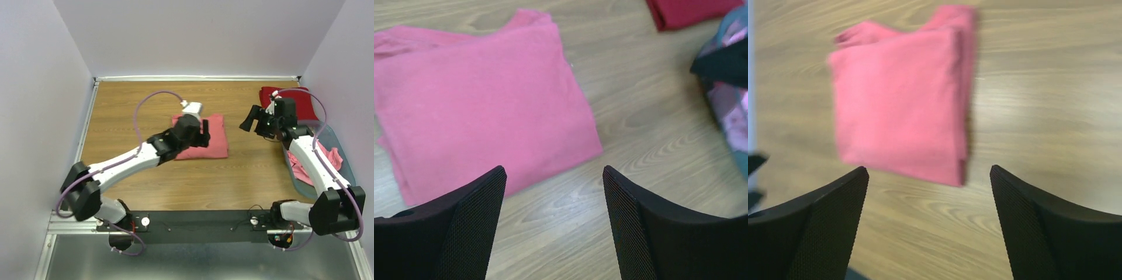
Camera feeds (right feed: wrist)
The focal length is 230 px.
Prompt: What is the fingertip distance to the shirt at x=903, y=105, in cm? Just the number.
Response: 19.0

